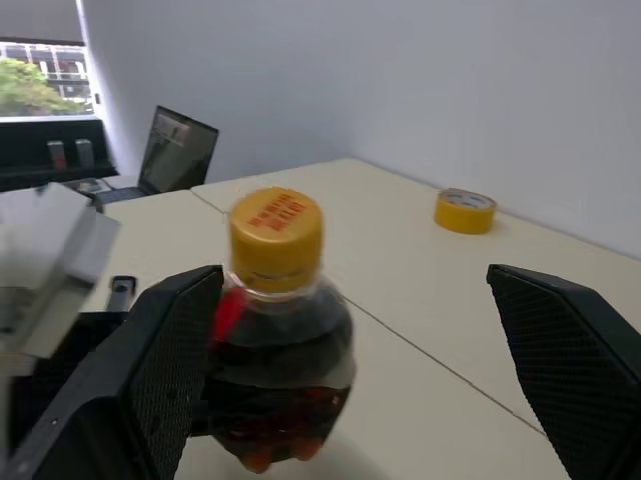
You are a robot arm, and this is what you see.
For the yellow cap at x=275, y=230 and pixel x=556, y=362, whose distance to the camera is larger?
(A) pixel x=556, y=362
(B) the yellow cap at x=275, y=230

(B)

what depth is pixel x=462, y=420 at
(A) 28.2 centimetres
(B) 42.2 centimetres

(A)

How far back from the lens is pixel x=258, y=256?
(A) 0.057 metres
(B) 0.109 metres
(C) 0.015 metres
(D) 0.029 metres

(B)

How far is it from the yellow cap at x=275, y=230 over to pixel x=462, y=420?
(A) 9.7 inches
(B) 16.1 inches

(A)

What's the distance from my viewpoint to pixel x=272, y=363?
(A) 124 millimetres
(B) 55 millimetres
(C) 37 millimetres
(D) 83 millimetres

(A)

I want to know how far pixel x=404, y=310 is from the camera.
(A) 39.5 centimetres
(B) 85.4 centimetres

(A)

